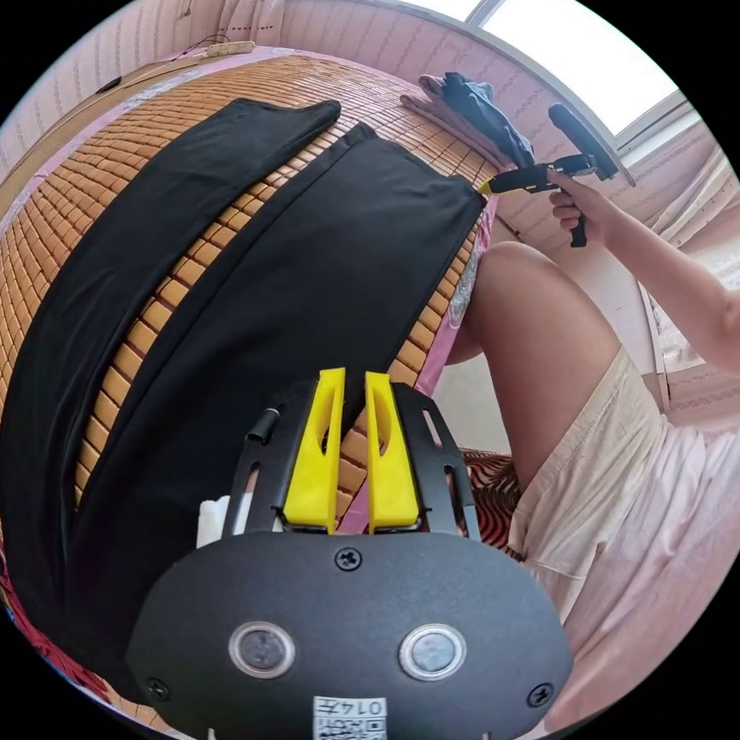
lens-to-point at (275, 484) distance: 2.6 inches
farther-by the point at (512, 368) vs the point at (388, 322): 2.6 inches
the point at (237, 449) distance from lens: 6.3 inches
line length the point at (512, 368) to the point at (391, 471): 10.8 inches
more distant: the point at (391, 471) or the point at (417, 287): the point at (417, 287)
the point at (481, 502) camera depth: 11.1 inches
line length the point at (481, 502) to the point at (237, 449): 12.0 inches
